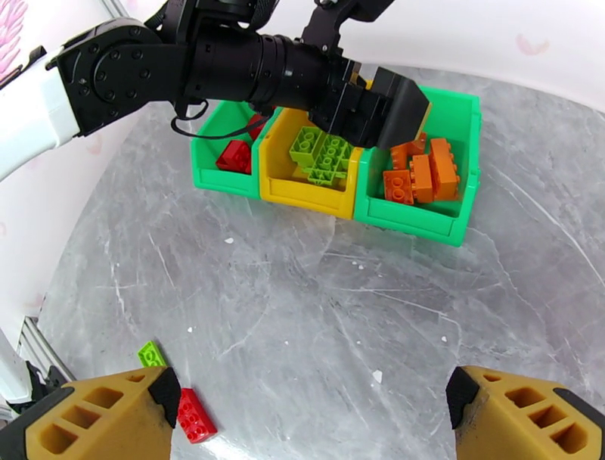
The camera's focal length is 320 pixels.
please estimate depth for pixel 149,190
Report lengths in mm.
513 millimetres
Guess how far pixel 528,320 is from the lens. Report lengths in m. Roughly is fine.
0.26 metres
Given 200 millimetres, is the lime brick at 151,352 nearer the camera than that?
no
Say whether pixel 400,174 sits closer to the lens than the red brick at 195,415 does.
no
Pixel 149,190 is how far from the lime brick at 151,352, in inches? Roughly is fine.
12 inches
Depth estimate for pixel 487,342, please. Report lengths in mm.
270 millimetres
